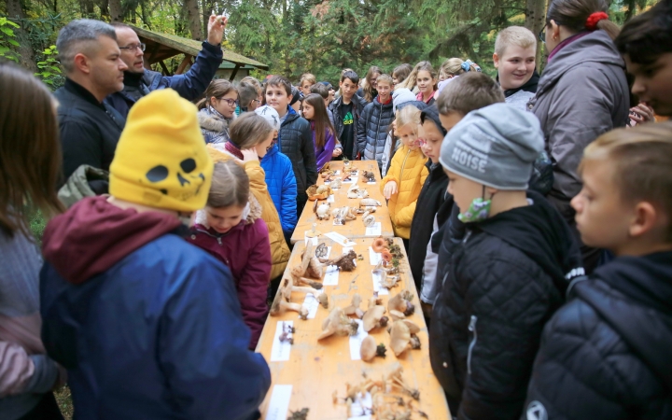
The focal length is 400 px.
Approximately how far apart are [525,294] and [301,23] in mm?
20208

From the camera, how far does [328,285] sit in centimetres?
249

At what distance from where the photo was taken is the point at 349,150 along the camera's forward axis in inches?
305

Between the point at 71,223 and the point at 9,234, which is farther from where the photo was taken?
the point at 9,234

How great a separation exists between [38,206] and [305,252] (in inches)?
59.8

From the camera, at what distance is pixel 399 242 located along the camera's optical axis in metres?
3.04

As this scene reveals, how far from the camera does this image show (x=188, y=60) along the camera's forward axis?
34.5 feet

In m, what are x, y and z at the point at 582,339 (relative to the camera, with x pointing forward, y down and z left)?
(1.03, 0.33, -0.63)

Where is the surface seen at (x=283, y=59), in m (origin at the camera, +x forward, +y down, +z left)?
(19.81, -7.38, 2.58)

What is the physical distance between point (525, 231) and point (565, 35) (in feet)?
5.69

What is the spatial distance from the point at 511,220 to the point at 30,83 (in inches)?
65.9

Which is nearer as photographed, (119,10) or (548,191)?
(548,191)

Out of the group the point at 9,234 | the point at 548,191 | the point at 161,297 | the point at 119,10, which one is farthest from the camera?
the point at 119,10

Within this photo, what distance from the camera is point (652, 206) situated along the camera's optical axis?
1039 mm

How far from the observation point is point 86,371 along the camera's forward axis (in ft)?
3.76

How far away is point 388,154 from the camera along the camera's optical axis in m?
5.02

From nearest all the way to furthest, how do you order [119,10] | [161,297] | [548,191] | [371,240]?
[161,297], [548,191], [371,240], [119,10]

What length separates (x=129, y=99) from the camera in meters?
2.99

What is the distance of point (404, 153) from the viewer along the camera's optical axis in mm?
3629

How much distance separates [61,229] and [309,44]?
18.7 meters

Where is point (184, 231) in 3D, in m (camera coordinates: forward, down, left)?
(1.20, 0.06, 0.45)

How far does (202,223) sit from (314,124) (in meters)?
3.98

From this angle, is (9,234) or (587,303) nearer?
(587,303)
